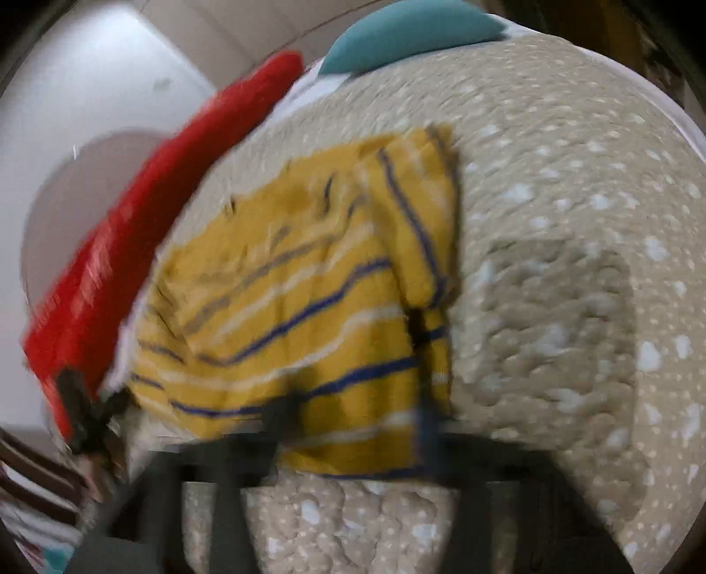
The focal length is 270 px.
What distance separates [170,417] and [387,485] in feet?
0.683

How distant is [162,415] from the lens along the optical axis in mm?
213

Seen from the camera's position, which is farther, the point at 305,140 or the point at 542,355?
the point at 305,140

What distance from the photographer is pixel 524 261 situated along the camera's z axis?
0.122m

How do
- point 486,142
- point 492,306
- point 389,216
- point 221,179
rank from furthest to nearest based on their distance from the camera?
point 221,179 > point 486,142 > point 389,216 > point 492,306

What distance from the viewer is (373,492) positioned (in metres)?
0.109

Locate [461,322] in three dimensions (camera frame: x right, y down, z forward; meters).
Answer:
(0.056, 0.009, 0.128)

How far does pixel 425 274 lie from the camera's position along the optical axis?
13.1cm

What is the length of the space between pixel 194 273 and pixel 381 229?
25.7cm

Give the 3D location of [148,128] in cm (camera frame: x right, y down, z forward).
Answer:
(-129.7, -114.5, 112.0)

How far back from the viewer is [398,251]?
13.2cm

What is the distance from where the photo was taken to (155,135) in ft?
3.799

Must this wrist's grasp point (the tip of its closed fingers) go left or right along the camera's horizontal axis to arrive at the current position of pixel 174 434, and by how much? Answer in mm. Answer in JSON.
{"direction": "left", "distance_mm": 178}

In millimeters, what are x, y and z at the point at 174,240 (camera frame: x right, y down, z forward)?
(-348, -128, 455)

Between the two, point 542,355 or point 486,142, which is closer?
point 542,355

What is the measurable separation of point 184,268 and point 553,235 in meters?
0.393

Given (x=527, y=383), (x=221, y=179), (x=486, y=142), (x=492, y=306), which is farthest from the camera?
(x=221, y=179)

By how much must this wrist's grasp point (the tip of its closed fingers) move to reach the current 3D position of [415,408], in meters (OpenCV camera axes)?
(0.026, 0.006, -0.025)

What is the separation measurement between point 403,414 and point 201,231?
1.361 feet

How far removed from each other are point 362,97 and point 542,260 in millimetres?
359

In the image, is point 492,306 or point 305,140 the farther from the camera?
point 305,140

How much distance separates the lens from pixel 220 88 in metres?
1.572

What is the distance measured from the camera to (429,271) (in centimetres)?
13.1

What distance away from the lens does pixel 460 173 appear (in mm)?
171

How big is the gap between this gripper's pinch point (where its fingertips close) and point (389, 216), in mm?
89

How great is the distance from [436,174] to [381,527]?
201 mm

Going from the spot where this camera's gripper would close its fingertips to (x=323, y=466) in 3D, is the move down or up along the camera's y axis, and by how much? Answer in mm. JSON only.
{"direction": "down", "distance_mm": 35}
